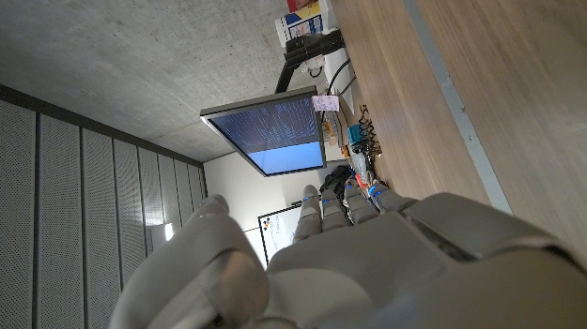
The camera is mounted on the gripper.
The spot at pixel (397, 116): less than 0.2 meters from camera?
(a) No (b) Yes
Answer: (a) No
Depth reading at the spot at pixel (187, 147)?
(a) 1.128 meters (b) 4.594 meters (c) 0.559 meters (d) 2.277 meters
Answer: (d) 2.277 meters
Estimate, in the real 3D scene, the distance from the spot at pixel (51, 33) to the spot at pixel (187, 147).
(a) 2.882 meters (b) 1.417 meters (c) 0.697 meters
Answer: (b) 1.417 meters
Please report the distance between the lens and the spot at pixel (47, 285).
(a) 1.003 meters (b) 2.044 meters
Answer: (a) 1.003 meters
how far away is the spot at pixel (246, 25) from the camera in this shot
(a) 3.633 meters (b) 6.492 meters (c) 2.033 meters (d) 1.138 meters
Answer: (d) 1.138 meters
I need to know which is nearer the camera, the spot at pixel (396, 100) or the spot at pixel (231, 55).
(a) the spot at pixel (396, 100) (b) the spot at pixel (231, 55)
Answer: (a) the spot at pixel (396, 100)
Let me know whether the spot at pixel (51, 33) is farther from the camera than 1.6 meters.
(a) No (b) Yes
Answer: (a) No
